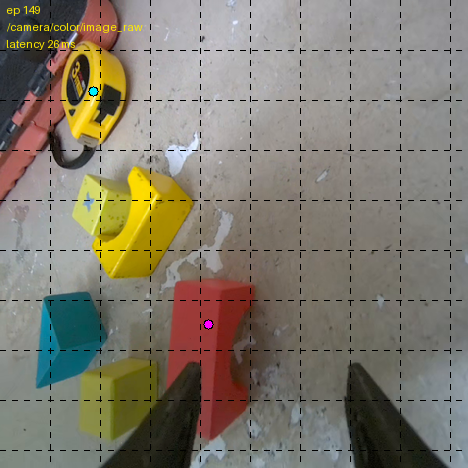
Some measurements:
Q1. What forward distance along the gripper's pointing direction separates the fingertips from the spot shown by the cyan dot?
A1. 14.2 cm

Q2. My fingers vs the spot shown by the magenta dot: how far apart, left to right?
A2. left 2.7 cm

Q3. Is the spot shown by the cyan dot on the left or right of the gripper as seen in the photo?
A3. left

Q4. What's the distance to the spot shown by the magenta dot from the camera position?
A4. 11.5 cm

